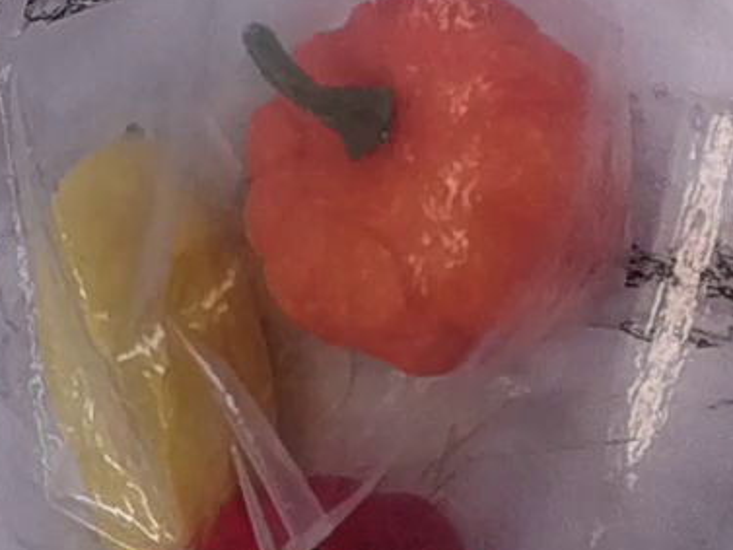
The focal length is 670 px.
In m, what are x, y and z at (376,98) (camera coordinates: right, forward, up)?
(0.002, 0.124, 0.033)

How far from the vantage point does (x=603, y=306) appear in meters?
0.145

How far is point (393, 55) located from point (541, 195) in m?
0.039

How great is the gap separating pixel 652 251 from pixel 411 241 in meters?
0.060

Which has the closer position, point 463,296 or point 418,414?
point 463,296

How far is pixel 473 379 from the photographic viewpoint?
0.498 feet

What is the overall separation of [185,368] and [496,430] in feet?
0.238

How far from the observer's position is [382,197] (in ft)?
0.399

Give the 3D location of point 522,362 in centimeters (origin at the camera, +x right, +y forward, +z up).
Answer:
(3.6, 15.2, -2.0)

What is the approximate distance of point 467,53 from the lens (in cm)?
11.7

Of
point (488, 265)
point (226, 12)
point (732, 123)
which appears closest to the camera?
point (488, 265)

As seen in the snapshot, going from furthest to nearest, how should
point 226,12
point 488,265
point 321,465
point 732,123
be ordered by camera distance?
point 226,12, point 321,465, point 732,123, point 488,265

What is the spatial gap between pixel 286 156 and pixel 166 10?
14.3 cm

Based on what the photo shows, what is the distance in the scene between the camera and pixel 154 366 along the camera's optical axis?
14.4cm

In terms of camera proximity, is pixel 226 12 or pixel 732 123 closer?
pixel 732 123

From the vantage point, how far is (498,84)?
0.376 ft

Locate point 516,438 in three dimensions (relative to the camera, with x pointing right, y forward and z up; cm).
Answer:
(3.5, 14.9, -3.7)

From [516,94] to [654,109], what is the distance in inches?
2.05

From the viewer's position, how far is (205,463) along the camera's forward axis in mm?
141

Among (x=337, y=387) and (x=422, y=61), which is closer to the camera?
(x=422, y=61)

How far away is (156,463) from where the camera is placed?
0.139 meters

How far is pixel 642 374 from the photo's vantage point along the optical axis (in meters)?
0.138

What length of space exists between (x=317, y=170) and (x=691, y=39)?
0.315 feet
